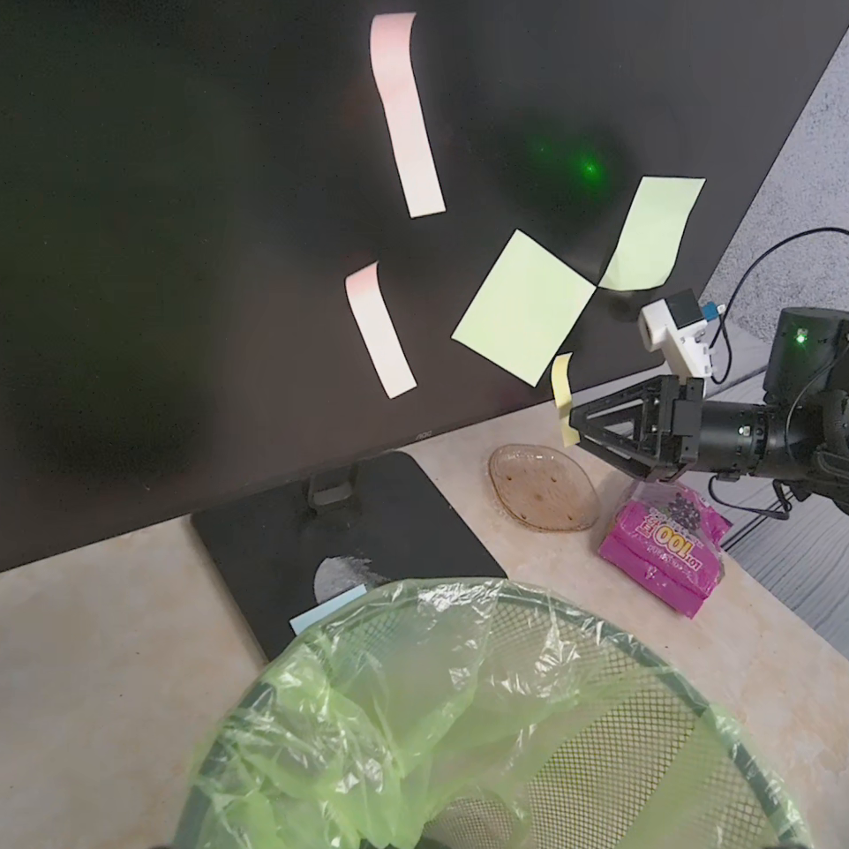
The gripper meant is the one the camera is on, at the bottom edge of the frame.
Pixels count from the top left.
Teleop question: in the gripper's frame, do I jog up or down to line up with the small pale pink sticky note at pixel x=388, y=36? up
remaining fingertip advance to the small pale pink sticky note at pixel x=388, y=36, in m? 0.228 m
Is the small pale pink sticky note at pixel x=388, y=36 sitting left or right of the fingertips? left
